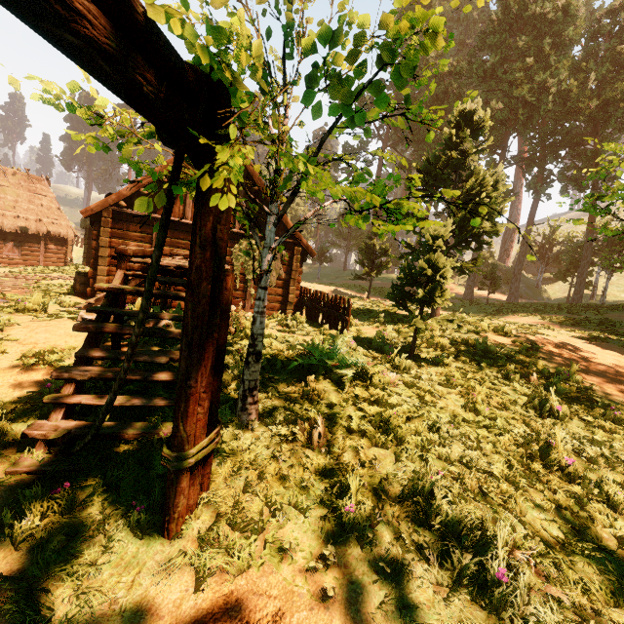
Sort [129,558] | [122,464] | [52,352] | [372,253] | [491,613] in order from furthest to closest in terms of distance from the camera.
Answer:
[372,253] → [52,352] → [122,464] → [129,558] → [491,613]

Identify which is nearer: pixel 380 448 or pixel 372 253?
pixel 380 448

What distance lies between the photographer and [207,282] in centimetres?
233

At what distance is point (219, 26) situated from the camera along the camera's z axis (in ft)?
5.37

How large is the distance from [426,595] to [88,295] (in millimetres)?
14165

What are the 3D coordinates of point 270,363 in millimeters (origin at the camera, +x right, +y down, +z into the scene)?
(-768, 949, 5785)

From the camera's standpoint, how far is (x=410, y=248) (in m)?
14.6

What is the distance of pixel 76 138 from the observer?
9.67 feet

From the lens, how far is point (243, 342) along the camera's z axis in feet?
22.2

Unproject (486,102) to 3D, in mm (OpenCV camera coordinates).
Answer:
(16508, -19837, 29594)

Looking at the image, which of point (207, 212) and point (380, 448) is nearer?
point (207, 212)

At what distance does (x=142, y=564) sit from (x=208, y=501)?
0.67 metres

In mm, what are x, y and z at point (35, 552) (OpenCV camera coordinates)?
(-2089, 1816, 2357)

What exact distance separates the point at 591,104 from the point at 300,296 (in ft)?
92.7

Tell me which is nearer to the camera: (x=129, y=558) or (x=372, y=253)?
(x=129, y=558)

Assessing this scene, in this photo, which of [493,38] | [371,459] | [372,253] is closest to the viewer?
[371,459]

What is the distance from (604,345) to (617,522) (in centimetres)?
1337

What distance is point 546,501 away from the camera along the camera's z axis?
3.41 meters

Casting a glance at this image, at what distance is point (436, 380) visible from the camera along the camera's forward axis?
704cm

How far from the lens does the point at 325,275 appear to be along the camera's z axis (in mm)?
46719

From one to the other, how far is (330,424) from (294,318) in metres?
8.67

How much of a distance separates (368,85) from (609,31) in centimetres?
3797

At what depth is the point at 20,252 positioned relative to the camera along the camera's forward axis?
79.7 ft
